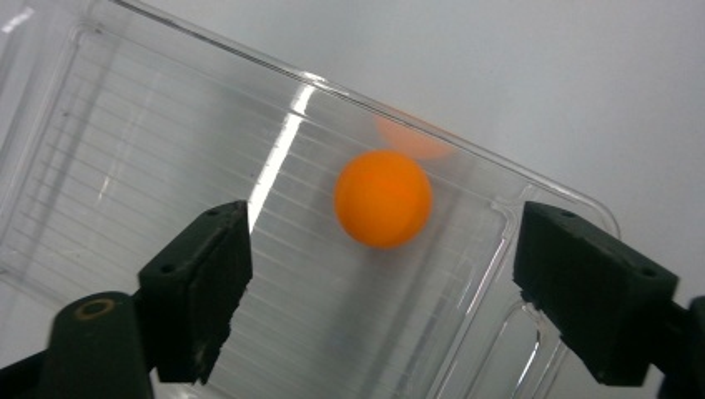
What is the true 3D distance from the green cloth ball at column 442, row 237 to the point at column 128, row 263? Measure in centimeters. not visible
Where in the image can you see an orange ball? column 383, row 198
